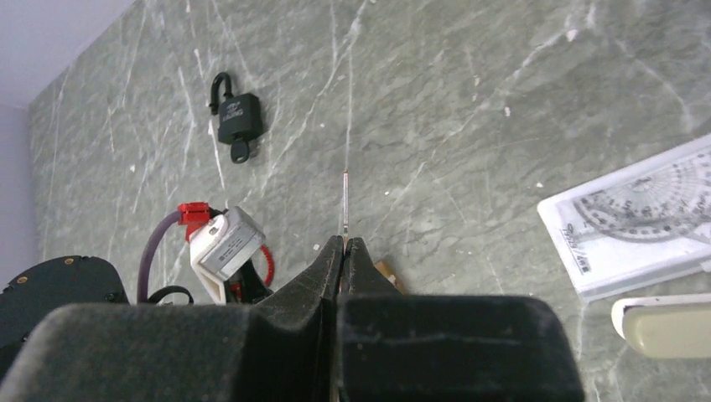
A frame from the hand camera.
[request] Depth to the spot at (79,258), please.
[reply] The range from the camera to the spot at (79,258) is 22.0 centimeters.
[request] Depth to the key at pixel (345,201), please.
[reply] The range from the camera to the key at pixel (345,201) is 37.7 centimeters.
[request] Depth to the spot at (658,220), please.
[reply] The range from the camera to the spot at (658,220) is 25.3 centimeters.
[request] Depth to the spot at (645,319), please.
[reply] The range from the camera to the spot at (645,319) is 21.4 centimeters.
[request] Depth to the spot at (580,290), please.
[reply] The range from the camera to the spot at (580,290) is 27.3 centimeters.
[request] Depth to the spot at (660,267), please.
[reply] The range from the camera to the spot at (660,267) is 25.1 centimeters.
